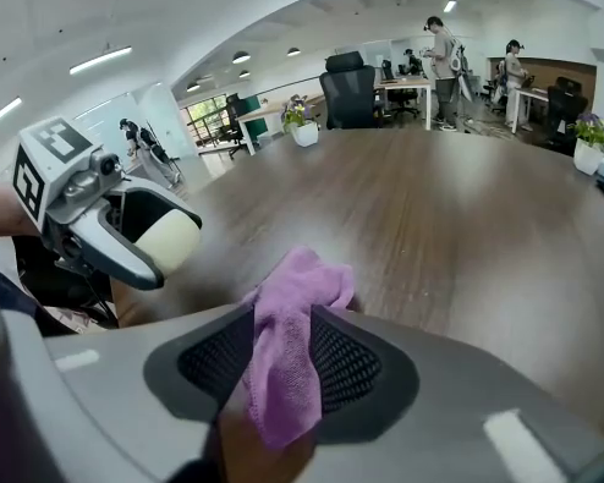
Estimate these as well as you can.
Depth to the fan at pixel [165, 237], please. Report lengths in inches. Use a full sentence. The camera is separated from the fan at pixel [165, 237] by 5.7 in.
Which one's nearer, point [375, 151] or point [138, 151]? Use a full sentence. Looking at point [375, 151] and point [138, 151], the camera sits closer to point [375, 151].
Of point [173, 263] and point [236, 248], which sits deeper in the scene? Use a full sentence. Of point [173, 263] and point [236, 248], the one with the larger depth is point [236, 248].
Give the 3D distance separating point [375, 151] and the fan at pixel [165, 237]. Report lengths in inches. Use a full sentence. The segment joining point [375, 151] and the fan at pixel [165, 237] has a length of 18.3 in.
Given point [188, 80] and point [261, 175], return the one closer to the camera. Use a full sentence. Of point [188, 80] and point [261, 175], the one in front from the camera's view is point [261, 175].
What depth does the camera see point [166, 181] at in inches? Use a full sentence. The distance from the camera to point [166, 181] comes out to 123.4 in.
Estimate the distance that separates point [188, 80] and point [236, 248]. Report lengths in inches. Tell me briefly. The estimated distance from point [236, 248] to point [188, 80] is 247.9 in.
